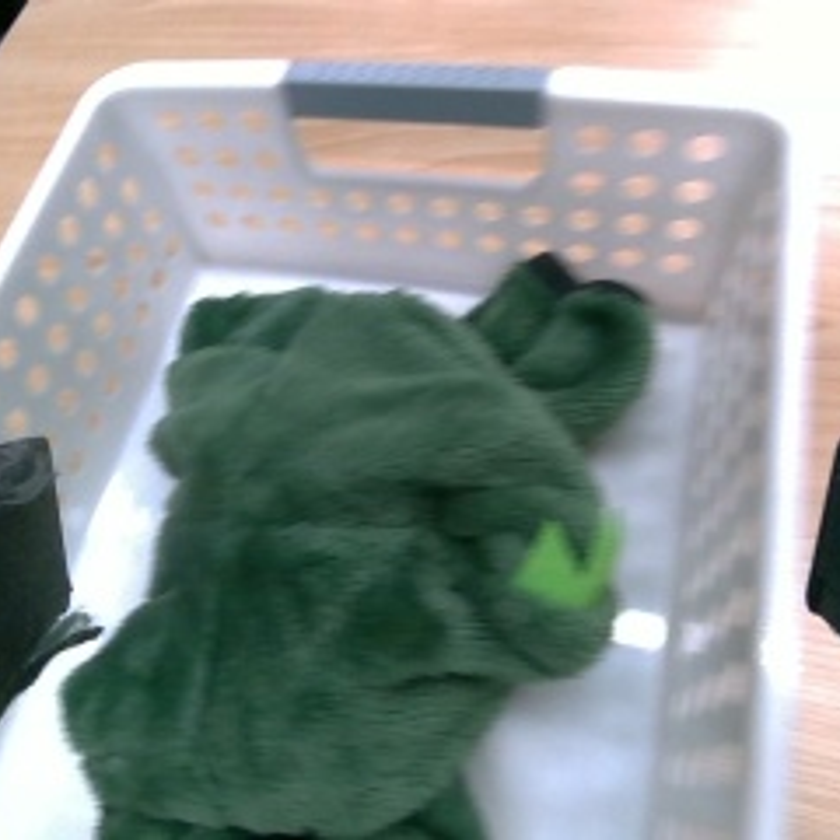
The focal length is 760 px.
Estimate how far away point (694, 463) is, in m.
0.223
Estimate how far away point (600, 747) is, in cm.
20.6
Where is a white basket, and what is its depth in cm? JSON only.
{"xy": [180, 208], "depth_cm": 28.3}
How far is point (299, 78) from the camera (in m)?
0.226
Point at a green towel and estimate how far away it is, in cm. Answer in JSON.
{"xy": [383, 572], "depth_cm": 17.9}
